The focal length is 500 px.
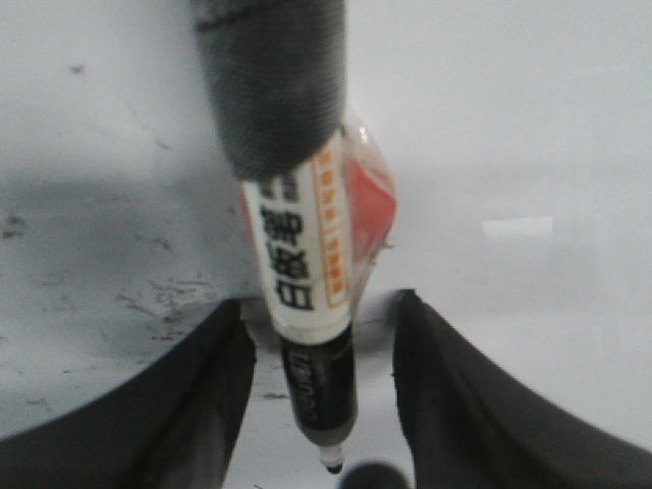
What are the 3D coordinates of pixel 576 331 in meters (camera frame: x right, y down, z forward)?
(0.065, 0.028, 0.130)

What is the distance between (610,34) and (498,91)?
19 mm

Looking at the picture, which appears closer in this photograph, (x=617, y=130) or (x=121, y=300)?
(x=617, y=130)

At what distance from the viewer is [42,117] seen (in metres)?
0.09

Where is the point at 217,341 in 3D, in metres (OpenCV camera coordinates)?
(-0.021, 0.023, 0.098)

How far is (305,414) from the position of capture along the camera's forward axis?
11.2 cm

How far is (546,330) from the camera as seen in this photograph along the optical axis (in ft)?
0.43

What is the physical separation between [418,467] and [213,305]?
5.8cm

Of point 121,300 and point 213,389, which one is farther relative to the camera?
point 121,300

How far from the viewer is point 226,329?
10.3cm

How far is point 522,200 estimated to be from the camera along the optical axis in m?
0.10

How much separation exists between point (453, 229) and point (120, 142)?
0.229ft

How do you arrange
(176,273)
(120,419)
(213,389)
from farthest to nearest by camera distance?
(176,273)
(213,389)
(120,419)

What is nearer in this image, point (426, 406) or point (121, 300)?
point (426, 406)

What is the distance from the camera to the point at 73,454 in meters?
0.06

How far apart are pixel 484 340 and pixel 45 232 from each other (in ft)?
0.35

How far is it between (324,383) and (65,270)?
0.06m

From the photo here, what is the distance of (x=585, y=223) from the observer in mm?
108

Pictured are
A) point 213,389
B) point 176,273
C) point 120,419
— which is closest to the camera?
point 120,419

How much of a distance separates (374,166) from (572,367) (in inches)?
3.50

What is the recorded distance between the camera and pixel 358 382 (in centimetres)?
14.1

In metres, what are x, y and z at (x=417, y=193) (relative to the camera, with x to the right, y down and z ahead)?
(0.019, -0.006, 0.103)

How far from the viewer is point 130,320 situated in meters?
0.12
